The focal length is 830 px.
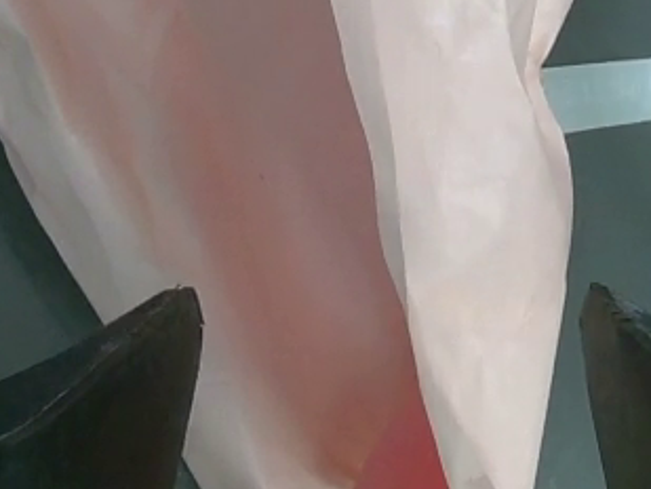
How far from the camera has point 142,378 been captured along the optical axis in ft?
0.397

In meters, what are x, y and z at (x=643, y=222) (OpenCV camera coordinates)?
(0.131, -0.009, 0.331)

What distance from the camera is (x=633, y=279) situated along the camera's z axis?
1.076 feet

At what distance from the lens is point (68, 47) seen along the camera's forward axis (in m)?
0.214

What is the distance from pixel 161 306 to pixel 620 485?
0.255 ft

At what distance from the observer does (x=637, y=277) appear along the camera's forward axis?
0.329 metres

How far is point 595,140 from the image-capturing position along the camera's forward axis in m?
0.317

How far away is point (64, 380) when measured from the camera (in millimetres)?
104

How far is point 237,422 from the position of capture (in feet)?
0.737

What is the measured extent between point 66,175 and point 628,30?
0.231 m

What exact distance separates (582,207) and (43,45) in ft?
0.670

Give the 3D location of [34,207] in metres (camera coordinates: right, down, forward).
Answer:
(-0.077, -0.010, 0.223)

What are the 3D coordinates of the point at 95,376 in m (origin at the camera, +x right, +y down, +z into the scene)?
(-0.028, 0.016, 0.105)

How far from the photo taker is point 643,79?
12.96 inches

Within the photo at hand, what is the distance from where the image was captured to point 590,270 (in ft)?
1.043
